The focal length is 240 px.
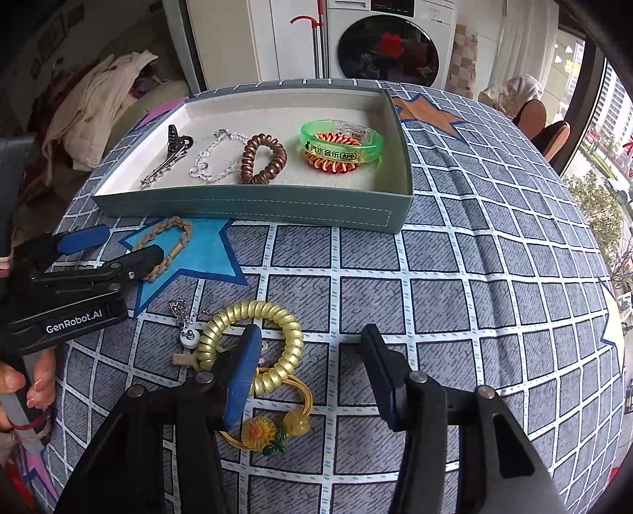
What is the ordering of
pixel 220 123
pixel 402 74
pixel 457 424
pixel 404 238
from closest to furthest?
pixel 457 424 → pixel 404 238 → pixel 220 123 → pixel 402 74

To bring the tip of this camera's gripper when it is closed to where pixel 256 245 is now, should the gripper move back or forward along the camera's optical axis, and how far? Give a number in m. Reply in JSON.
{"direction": "forward", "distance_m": 0.031}

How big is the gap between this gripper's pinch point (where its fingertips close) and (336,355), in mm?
17

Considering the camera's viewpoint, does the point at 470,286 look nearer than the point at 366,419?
No

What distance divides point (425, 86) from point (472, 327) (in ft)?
4.24

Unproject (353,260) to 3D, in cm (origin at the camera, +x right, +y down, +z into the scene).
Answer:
(2.7, -0.6, 15.0)

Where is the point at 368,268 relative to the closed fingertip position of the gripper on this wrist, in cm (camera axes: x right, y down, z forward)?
(3.5, -3.7, 1.7)

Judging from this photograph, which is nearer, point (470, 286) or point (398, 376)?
point (398, 376)

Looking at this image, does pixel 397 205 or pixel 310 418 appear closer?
pixel 310 418

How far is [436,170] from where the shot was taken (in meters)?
0.19

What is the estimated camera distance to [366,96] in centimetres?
24.0

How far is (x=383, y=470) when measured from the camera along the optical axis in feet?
0.29

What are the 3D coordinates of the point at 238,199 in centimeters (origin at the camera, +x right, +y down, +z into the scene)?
(-4.7, -4.7, 15.1)

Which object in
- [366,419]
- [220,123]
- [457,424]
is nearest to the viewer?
[457,424]

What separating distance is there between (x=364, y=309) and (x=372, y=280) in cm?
2.0

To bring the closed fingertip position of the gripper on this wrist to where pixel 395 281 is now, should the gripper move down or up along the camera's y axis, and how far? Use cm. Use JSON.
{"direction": "up", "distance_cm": 3.0}

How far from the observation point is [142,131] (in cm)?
31.5

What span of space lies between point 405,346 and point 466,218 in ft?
0.40

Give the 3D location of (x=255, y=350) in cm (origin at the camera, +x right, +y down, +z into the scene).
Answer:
(-2.4, 3.6, 10.4)

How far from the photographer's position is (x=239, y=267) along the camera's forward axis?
0.501ft

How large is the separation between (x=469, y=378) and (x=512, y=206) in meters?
0.18

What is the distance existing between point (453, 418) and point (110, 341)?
20.6 centimetres

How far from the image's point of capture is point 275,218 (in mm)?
165

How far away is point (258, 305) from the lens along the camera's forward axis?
0.13m

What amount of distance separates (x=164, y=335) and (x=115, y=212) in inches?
6.03

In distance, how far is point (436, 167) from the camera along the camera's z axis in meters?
0.20

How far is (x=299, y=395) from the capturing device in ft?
0.37
